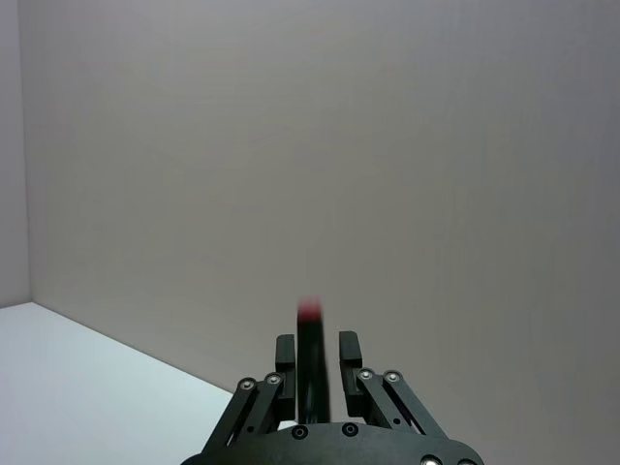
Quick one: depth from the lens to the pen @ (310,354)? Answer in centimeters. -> 15.1 centimeters
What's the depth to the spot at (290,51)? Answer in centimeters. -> 40.1 centimeters
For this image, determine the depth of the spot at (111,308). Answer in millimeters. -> 615 millimeters
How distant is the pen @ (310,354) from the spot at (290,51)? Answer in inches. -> 13.6 inches
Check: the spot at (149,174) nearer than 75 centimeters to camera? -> yes
